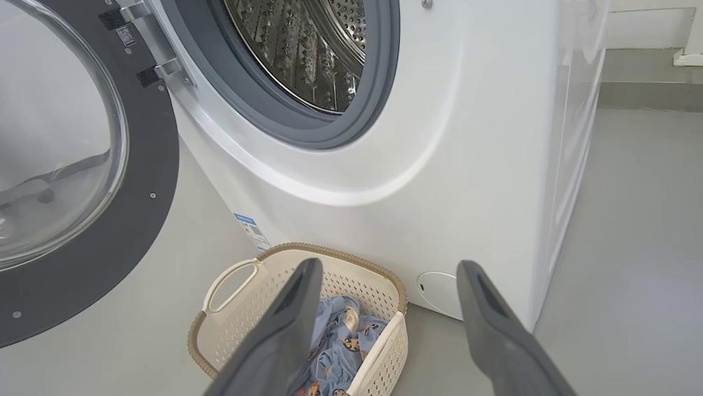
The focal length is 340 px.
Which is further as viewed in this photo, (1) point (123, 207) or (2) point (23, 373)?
(2) point (23, 373)

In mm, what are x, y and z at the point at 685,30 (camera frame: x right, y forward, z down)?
(827, 780, -419)

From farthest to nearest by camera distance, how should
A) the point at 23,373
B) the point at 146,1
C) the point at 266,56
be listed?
the point at 23,373 → the point at 266,56 → the point at 146,1

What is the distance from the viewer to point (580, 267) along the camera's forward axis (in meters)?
0.519

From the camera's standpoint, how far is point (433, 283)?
1.502 feet

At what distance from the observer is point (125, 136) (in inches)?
18.33

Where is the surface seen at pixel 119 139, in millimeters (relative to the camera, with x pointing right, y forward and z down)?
(-286, 449, -72)

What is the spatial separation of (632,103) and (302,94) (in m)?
0.836

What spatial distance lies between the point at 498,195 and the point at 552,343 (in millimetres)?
280

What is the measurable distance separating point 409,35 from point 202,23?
0.295m

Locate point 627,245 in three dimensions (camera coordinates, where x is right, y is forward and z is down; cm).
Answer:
(45.2, 52.5, 7.8)

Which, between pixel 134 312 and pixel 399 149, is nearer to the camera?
pixel 399 149

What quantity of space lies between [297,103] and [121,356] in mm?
564

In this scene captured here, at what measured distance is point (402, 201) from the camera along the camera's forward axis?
1.265ft

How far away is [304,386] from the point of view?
44.6 cm

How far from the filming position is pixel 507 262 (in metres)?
0.349

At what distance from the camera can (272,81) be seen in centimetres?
50.1

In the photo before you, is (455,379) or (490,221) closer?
(490,221)

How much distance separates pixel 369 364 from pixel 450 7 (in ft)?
1.051

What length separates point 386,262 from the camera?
48.8cm

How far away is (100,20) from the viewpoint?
418 millimetres

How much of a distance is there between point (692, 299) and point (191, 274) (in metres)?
0.897

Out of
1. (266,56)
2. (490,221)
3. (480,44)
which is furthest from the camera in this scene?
(266,56)
